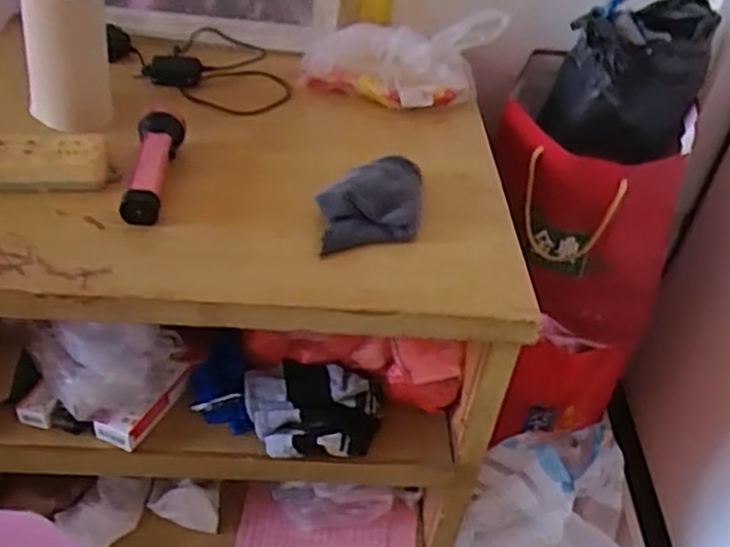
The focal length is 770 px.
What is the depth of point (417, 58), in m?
0.796
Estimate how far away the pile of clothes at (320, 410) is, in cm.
76.1
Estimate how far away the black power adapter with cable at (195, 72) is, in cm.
85.0
